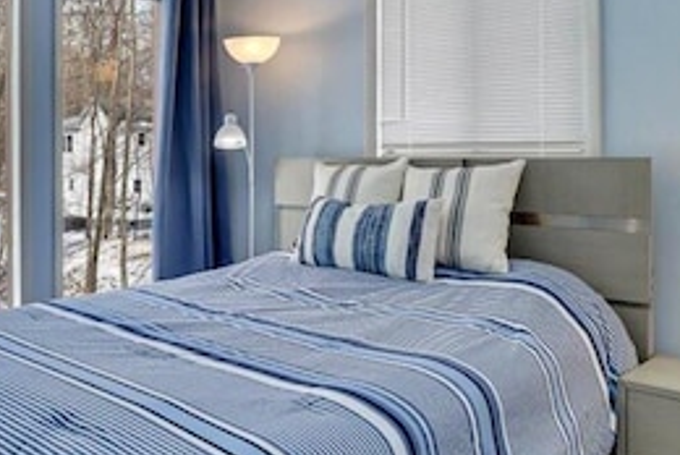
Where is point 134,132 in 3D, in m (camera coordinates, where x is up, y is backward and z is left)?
(0.54, -3.87, 1.18)

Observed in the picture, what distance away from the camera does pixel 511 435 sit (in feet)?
6.46

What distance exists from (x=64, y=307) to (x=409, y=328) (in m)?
1.12

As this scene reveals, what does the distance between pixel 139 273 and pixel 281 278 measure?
147cm

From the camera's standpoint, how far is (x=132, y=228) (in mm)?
3915

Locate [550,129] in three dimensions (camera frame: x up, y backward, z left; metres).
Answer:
(0.43, -3.26, -0.84)

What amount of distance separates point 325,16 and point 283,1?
0.31m

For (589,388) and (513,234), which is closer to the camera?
(589,388)

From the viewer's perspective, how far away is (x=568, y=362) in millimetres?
2420

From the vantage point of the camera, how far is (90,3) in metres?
3.58

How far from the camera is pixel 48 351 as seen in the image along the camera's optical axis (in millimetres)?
1838

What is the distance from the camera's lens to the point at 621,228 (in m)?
2.97

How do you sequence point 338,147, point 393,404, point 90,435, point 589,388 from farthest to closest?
point 338,147 → point 589,388 → point 393,404 → point 90,435

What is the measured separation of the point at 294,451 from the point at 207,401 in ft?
0.88

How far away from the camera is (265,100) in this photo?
13.4 feet

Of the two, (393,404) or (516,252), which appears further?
(516,252)

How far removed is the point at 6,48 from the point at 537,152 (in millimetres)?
2490

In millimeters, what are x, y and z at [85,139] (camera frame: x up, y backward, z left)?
(468, -3580, 1369)

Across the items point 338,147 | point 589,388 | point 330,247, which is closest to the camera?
point 589,388

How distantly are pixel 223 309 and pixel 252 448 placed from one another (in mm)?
1058

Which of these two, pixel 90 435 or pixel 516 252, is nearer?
pixel 90 435

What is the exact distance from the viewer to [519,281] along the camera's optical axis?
2749 millimetres

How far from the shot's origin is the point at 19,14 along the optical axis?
314 cm
